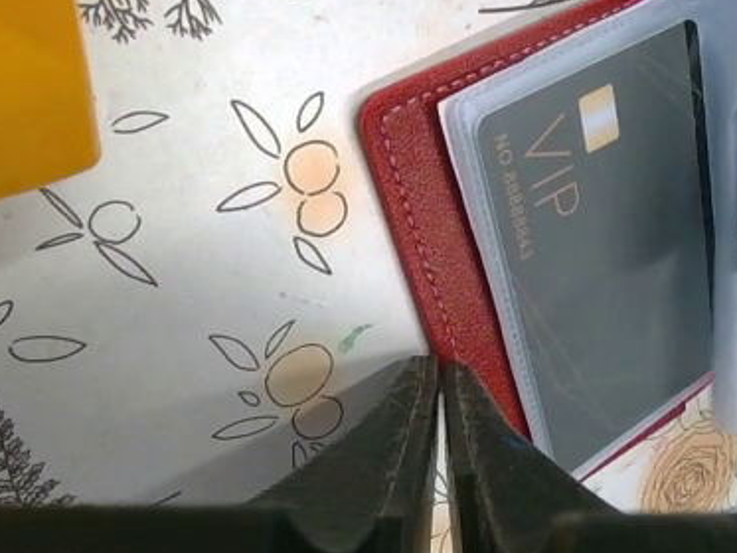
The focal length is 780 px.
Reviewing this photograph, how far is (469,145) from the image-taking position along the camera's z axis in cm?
13.6

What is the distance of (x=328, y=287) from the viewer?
0.446 feet

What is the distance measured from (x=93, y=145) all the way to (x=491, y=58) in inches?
3.07

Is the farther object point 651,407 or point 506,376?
point 651,407

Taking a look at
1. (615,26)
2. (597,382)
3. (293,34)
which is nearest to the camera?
(293,34)

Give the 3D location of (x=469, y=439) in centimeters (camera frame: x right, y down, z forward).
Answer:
(1.4, 2.2, 10.4)

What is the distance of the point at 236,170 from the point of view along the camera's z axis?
122 millimetres

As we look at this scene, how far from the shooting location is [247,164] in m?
0.123

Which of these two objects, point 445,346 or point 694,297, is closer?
point 445,346

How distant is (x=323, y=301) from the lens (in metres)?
0.136

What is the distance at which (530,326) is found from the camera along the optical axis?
155 millimetres

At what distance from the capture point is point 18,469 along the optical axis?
0.121 meters

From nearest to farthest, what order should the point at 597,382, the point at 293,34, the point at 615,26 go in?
1. the point at 293,34
2. the point at 615,26
3. the point at 597,382

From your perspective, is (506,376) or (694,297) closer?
(506,376)

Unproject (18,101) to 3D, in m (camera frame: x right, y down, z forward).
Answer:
(-0.029, -0.015, 0.068)

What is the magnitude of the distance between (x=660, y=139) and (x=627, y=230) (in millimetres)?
20

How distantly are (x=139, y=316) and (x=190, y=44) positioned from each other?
41mm

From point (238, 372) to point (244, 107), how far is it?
4.4 cm

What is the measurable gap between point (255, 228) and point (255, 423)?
3.5cm

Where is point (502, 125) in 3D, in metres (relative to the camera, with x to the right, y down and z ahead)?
(0.024, -0.027, 0.138)

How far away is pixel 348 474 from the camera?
0.089m

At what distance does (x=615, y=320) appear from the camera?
0.167 metres

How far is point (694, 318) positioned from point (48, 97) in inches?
6.15
